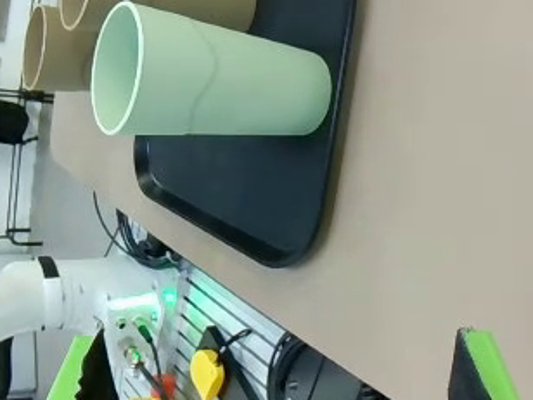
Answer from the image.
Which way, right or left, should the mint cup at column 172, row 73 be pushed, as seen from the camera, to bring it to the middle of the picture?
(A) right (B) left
(A) right
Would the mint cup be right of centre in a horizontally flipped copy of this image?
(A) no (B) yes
(B) yes
